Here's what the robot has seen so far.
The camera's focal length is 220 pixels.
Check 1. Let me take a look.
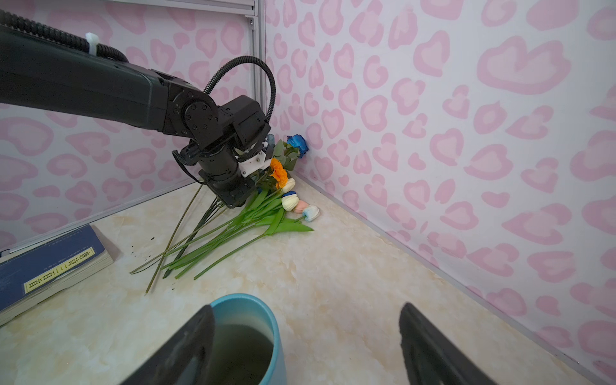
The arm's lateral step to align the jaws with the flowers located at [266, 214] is 9 cm left.
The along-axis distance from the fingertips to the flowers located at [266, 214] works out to 39 cm.
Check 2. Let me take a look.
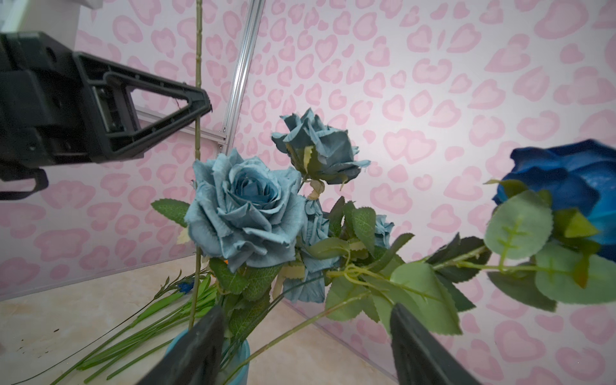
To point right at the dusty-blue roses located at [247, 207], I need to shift 4 cm left and 2 cm up.
